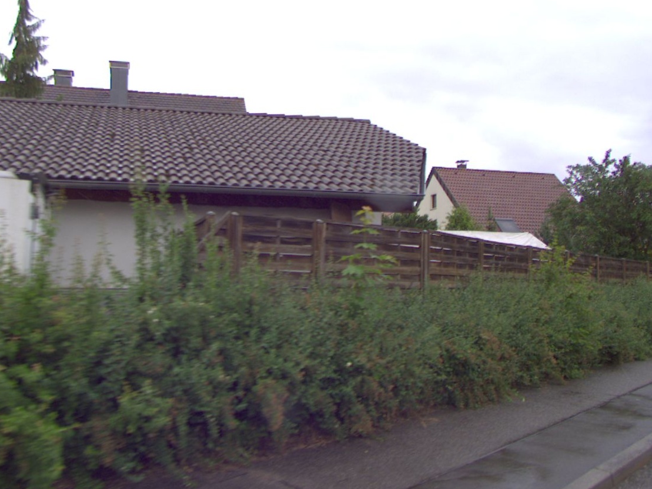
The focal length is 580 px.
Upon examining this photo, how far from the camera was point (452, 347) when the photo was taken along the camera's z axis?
627cm

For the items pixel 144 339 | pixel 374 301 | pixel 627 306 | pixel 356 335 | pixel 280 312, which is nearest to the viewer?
pixel 144 339

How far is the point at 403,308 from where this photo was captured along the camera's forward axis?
6801 mm

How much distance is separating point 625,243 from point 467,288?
12450mm

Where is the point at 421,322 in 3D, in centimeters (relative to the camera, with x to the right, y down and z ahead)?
(97, 79, 633)

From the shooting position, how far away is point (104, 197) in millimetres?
7186

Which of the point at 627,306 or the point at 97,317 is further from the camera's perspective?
the point at 627,306

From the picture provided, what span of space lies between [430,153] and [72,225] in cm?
640

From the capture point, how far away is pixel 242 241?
572cm

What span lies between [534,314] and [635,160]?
12.6 m

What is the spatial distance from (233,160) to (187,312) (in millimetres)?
4508

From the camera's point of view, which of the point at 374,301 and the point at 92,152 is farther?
the point at 92,152

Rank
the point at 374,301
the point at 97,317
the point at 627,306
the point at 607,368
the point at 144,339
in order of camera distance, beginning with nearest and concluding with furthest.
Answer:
the point at 144,339 → the point at 97,317 → the point at 374,301 → the point at 607,368 → the point at 627,306

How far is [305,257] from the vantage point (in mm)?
6300

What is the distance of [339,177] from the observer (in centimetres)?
799

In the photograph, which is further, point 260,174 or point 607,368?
point 607,368

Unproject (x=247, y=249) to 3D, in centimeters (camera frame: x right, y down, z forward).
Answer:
(-67, 4, 494)

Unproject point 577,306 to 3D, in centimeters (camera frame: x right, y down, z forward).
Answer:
(355, 87, 908)

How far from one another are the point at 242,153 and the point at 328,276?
3728mm

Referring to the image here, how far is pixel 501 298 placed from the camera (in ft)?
26.4

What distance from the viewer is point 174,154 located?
8176 mm

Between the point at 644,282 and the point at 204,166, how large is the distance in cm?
1010

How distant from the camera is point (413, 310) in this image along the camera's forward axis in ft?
20.3
